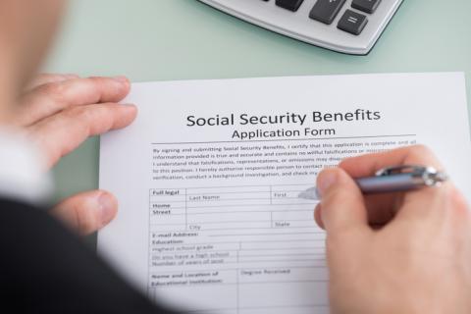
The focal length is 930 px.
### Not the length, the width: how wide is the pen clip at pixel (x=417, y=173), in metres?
0.006 metres

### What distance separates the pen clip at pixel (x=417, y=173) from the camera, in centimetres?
48.4 centimetres

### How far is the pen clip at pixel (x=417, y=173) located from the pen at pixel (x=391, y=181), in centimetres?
1.5 centimetres

